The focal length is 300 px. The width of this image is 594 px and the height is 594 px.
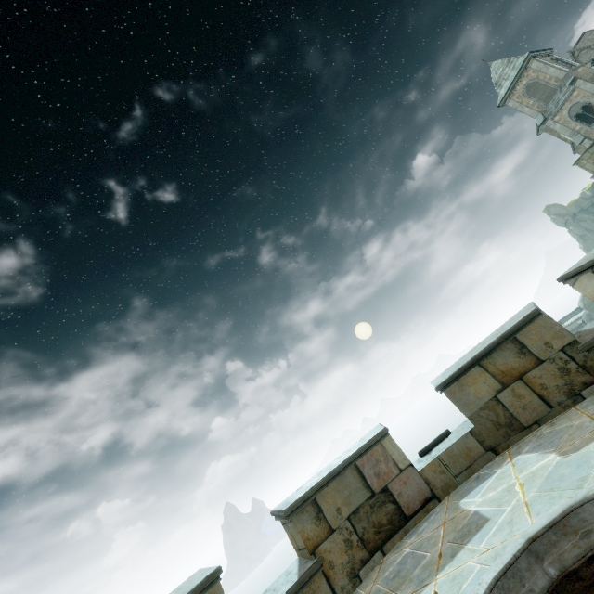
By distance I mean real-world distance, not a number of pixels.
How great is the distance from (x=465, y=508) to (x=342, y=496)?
1939 millimetres

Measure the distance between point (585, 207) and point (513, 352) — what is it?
85.7m

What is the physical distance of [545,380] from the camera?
195 inches

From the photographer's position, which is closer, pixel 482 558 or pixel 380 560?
pixel 482 558

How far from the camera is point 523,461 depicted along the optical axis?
169 inches

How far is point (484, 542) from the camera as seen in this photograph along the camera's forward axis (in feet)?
10.8

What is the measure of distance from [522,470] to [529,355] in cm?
192

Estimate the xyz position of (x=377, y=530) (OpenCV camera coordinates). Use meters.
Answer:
(1.35, 3.92, 4.99)

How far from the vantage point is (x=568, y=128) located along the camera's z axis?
112 ft

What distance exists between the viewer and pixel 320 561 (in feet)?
14.9

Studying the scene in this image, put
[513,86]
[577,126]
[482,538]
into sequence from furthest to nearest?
[513,86], [577,126], [482,538]

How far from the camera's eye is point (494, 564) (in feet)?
9.02

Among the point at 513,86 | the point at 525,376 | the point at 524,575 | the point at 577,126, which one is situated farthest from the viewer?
the point at 513,86

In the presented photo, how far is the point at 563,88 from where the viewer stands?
33.4 metres

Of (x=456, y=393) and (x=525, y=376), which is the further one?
(x=456, y=393)

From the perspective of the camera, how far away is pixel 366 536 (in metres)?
4.92

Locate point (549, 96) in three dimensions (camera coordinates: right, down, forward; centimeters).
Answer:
(2978, -2366, 3497)

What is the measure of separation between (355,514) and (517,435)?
3093 millimetres

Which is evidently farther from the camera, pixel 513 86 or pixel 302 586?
pixel 513 86

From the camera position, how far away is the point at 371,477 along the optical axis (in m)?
5.38

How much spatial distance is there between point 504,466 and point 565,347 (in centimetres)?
214

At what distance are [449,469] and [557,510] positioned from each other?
9.07 feet

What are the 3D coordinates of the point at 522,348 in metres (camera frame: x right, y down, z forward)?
(3.91, 0.89, 5.14)
